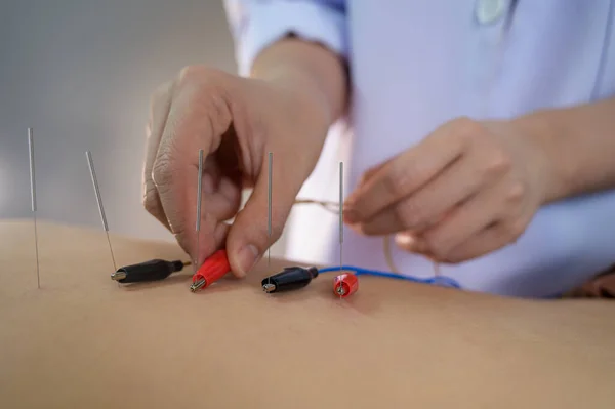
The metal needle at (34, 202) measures 0.1 cm across.
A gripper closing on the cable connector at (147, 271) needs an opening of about 0.8 cm.
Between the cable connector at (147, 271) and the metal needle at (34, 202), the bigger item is the metal needle.
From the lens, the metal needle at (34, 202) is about 26.8 cm away.
